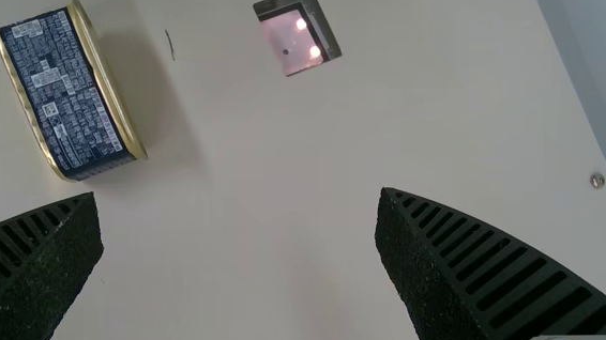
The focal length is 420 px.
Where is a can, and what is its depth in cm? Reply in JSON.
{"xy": [55, 63], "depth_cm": 23.6}
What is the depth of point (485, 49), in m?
0.360
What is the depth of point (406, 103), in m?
0.341
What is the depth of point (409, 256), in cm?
10.4
